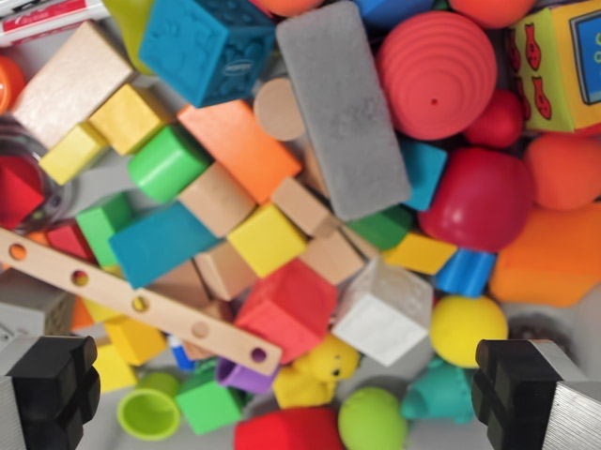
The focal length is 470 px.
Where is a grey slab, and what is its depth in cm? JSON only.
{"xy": [343, 111], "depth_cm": 29.8}
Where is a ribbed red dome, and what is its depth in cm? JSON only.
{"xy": [436, 73], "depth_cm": 29.1}
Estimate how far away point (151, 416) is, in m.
0.444
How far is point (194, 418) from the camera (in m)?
0.424
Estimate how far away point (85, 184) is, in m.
0.387
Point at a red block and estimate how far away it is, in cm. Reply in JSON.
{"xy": [289, 307], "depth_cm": 35.5}
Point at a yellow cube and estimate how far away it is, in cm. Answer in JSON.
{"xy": [267, 238], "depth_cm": 36.1}
